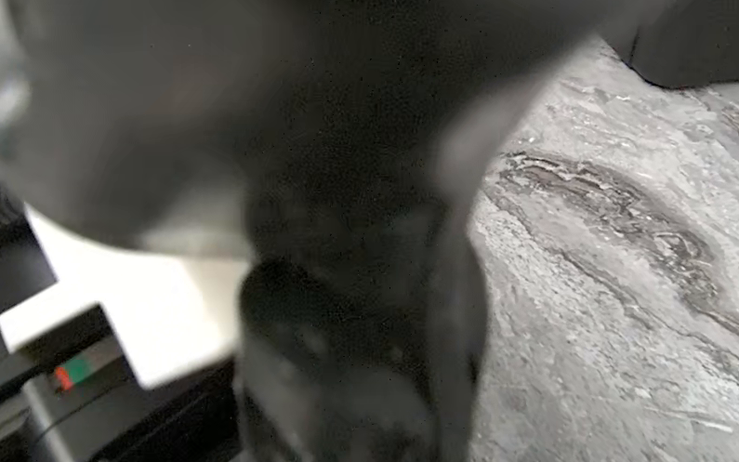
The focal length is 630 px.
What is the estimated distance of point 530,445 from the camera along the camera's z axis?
231mm

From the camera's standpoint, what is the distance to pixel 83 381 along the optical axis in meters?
0.127

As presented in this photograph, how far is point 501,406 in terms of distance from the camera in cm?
24.0

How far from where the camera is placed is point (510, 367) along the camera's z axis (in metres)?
0.252

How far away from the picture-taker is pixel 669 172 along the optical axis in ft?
1.132

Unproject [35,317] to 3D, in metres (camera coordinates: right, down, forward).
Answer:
(-0.064, 0.015, 0.120)

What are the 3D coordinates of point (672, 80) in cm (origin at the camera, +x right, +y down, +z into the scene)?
(19.5, -9.2, 40.0)

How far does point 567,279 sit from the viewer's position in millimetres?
285

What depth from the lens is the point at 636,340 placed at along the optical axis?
0.264 meters

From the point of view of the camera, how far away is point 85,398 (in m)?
0.126

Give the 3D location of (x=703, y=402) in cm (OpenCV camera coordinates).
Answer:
(12.6, 5.9, 24.8)

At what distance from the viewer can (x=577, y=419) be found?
239mm
